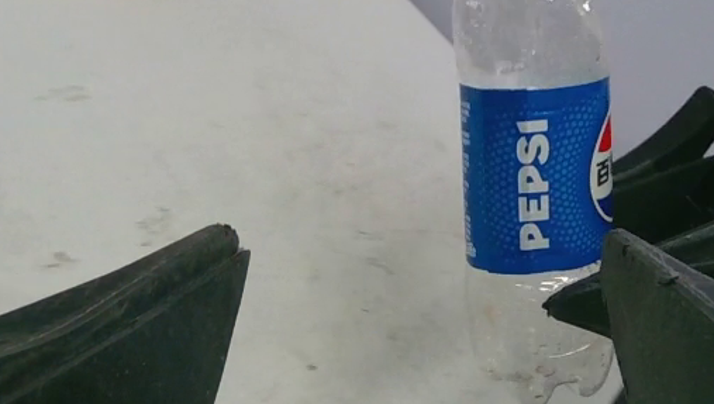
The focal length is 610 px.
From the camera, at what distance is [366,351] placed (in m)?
0.495

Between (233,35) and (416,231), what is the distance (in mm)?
286

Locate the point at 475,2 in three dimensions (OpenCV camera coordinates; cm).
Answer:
(4.5, -7.6, 22.4)

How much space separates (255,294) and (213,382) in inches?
13.85

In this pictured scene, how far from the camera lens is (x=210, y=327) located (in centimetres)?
13.6

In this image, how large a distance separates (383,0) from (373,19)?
0.183 feet

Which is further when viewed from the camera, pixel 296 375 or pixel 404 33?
pixel 404 33

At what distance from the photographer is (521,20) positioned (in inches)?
8.49

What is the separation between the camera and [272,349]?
1.522 ft

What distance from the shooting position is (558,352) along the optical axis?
249 mm

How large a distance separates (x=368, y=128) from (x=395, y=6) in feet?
0.907

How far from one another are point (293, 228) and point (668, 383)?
45.3 cm

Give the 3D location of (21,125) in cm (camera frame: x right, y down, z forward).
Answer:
(-25.1, -5.8, 49.3)

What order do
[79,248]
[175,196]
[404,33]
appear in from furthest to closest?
[404,33]
[175,196]
[79,248]

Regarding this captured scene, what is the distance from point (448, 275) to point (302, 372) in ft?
0.597

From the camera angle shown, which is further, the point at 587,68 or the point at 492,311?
the point at 492,311

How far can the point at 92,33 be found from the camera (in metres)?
0.580

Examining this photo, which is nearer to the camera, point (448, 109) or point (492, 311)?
point (492, 311)

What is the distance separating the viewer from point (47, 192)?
468mm

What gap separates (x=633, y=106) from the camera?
759 millimetres

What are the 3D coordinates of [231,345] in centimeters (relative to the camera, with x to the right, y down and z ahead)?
(-8.7, 10.1, 45.4)

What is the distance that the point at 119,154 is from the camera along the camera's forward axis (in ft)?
1.685

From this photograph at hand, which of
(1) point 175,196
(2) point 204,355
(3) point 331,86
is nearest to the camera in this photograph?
(2) point 204,355
